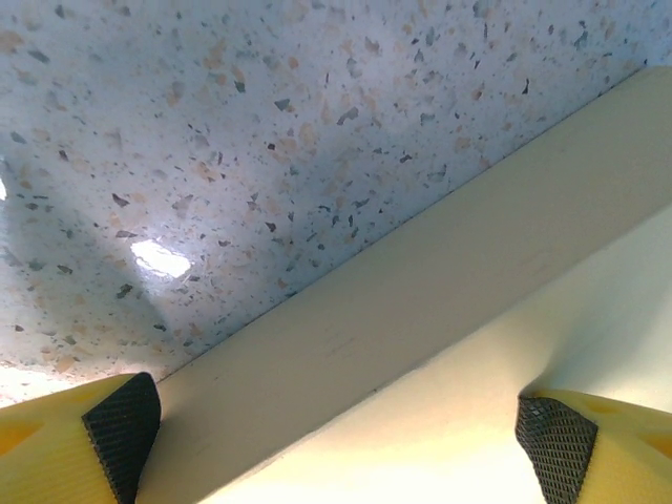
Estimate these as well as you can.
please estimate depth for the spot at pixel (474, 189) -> The camera is 3.8 in from the spot at pixel (474, 189).
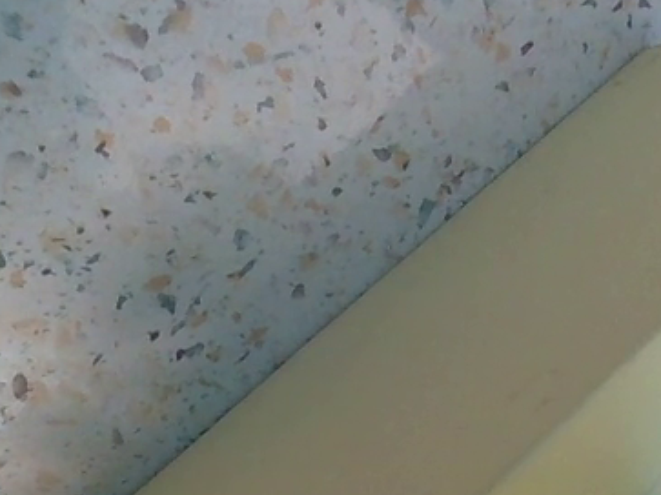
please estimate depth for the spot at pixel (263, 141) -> The camera is 3.6 in from the spot at pixel (263, 141).
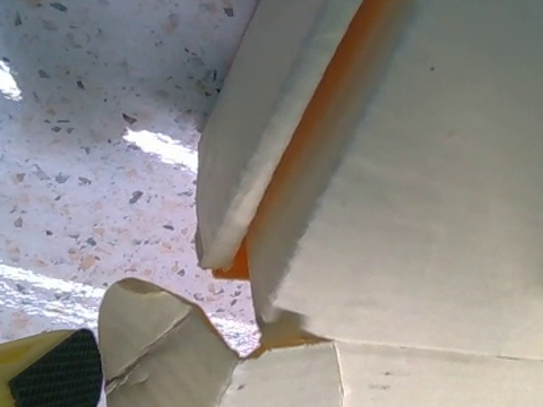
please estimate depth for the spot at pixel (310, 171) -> The camera is 3.0 in from the spot at pixel (310, 171).
